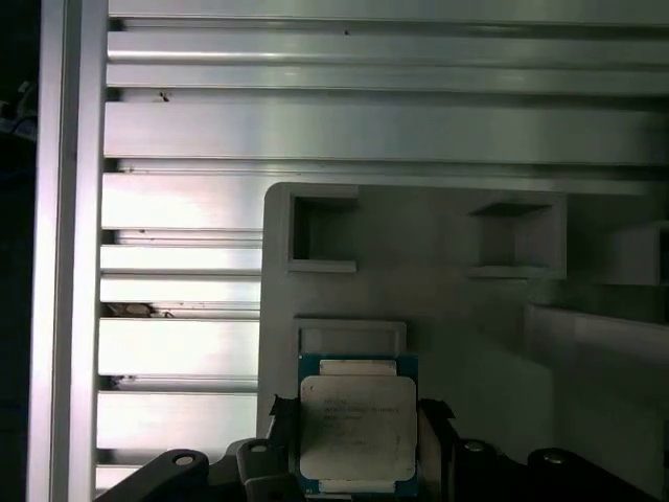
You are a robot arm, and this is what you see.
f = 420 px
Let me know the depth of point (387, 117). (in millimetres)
Looks like 229 mm.

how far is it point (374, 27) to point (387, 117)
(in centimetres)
My estimate is 5.2 cm.

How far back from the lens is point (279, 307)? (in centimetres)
About 21.8 cm.

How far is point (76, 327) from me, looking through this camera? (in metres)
Maybe 0.224 m.

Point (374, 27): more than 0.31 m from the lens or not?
no

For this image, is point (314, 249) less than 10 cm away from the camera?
no

